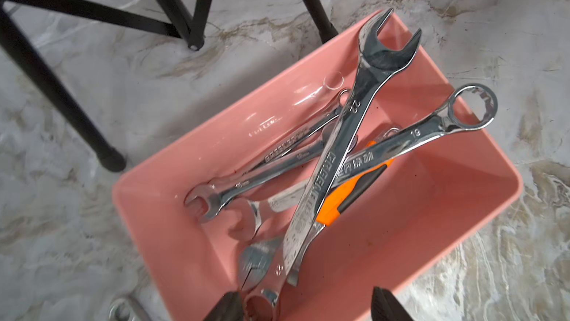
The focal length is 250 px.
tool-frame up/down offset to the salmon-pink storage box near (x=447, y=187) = Down: 3.4 cm
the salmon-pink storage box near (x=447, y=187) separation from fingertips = 18.7 cm
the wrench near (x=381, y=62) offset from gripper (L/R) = Right: 5.3 cm
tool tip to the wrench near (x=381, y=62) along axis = 12.6 cm
